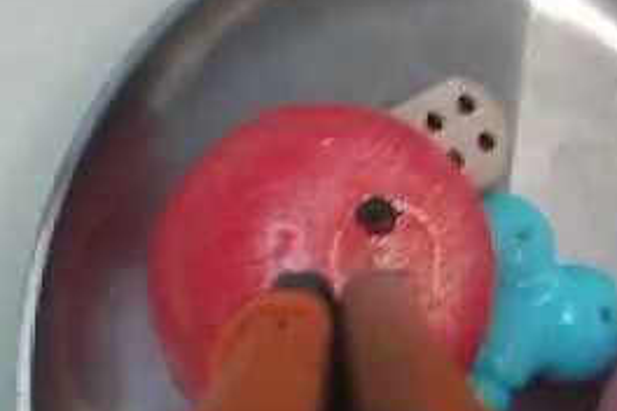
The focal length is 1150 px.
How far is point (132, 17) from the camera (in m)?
0.312
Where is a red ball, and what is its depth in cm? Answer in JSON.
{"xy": [337, 192], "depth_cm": 25.2}
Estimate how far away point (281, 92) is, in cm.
31.6
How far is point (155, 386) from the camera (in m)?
0.282
